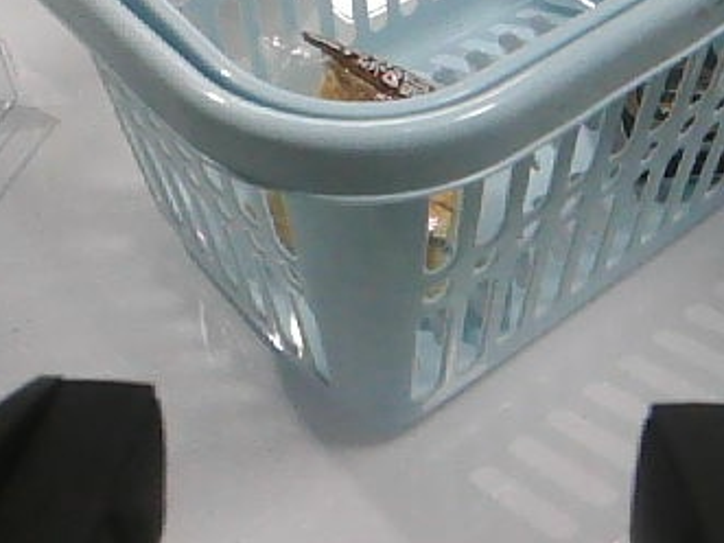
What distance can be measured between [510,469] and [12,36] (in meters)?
0.352

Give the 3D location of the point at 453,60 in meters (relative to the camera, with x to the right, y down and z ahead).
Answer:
(0.045, -0.104, 0.523)

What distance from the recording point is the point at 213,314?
0.441 meters

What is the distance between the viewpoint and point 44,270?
461mm

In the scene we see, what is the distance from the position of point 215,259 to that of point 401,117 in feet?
0.619

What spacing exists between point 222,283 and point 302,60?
119 millimetres

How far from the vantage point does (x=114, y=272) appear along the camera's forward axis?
1.504ft

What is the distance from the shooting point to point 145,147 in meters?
0.405

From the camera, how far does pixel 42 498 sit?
9.5 cm

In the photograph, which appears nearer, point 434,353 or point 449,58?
point 434,353

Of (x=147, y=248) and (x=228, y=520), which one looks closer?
(x=228, y=520)

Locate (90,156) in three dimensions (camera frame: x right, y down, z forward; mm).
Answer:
(-126, -54, 504)

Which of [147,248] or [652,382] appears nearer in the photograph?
[652,382]

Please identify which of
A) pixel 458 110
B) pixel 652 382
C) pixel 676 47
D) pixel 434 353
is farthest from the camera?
pixel 652 382

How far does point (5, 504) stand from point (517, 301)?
320mm

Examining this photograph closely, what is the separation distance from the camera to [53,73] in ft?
1.784

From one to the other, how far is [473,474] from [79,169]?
235mm

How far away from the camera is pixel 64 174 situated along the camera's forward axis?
497 millimetres

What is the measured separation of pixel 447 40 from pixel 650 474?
444mm

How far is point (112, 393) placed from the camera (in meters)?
0.112

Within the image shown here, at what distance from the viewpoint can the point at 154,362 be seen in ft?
1.405

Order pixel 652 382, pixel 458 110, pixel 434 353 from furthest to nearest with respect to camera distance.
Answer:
1. pixel 652 382
2. pixel 434 353
3. pixel 458 110

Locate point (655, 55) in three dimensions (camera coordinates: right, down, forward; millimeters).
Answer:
(77, -56, 275)
